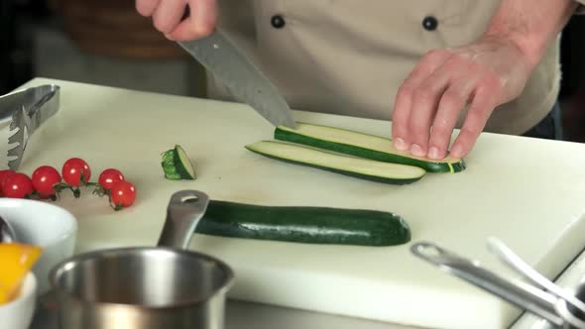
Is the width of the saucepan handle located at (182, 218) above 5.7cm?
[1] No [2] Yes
1
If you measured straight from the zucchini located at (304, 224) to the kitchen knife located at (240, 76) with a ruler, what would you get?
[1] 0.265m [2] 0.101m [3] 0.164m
1
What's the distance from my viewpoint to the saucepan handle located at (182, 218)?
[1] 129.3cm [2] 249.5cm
1
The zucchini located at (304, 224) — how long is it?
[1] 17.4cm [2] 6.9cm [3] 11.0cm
1
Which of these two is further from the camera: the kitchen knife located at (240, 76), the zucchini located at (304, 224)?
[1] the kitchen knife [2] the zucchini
1
